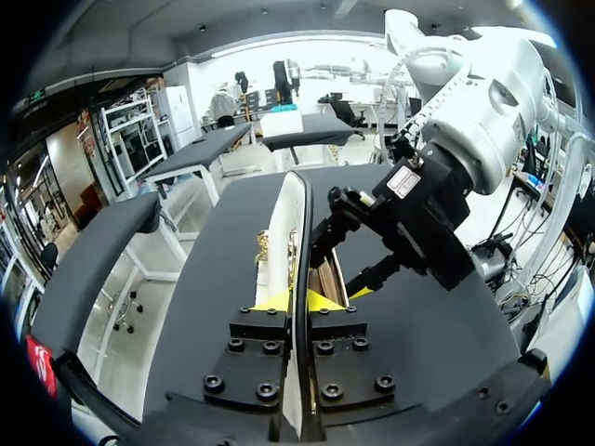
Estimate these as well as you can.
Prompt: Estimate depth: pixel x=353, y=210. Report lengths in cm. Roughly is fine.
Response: 15 cm

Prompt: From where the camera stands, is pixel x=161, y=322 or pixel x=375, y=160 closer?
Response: Pixel x=161, y=322

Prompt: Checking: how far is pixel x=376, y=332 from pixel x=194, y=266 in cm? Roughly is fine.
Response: 43 cm

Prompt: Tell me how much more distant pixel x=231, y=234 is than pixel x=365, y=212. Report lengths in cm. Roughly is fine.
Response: 36 cm

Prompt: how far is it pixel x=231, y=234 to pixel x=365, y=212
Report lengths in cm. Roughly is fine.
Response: 43 cm

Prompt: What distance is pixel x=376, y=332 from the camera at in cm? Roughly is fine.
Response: 27 cm

